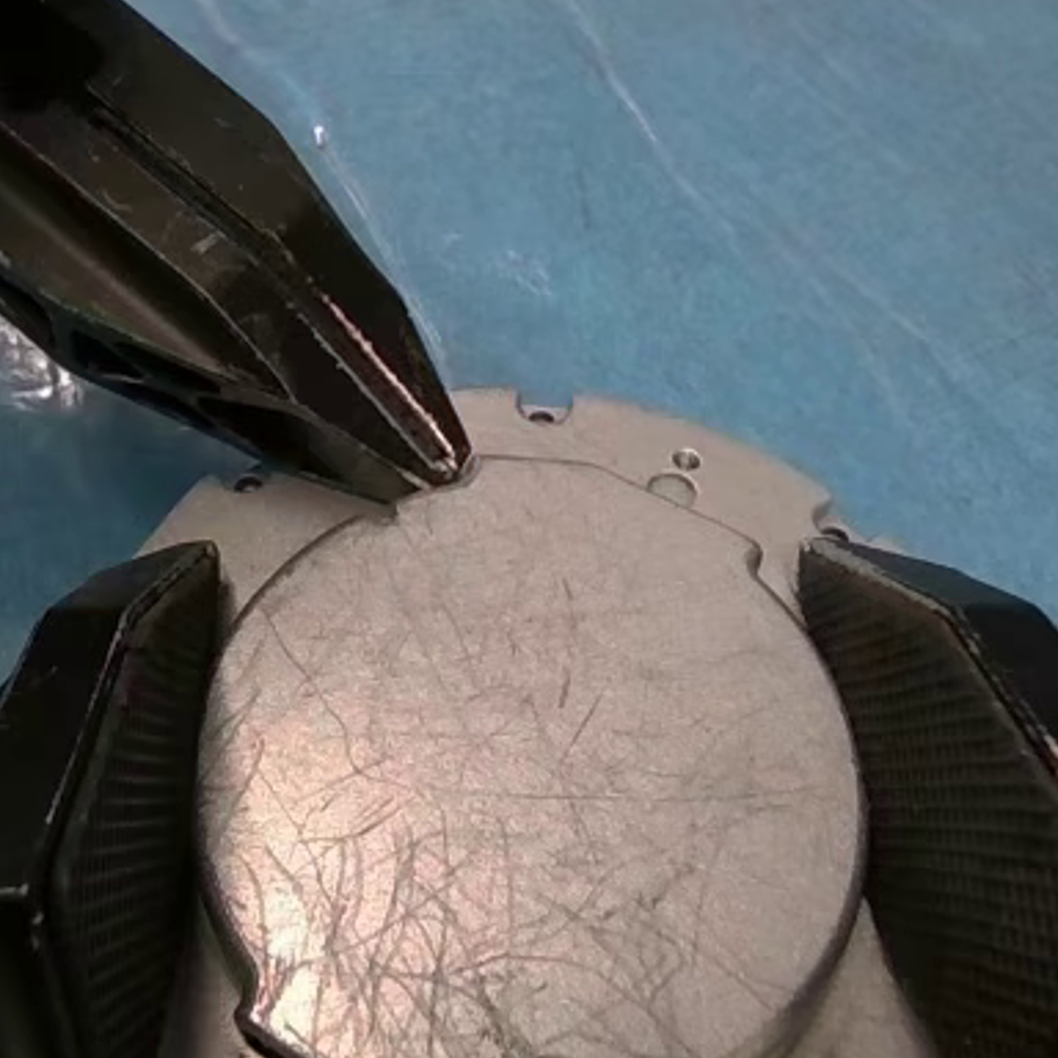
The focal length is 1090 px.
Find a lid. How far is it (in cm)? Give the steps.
Pixel: (522, 761)
Edge pixels: (213, 880), (836, 704)
Apparent size = √((836 - 213)² + (880 - 704)²) = 647 px
Physical size ≈ 5.0 cm
Depth = focal length · physical size / apparent size = 1090 · 5.0 / 647 = 8.4 cm
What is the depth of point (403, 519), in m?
0.10
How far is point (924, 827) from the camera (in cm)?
7.7
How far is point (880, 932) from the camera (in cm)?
8.2
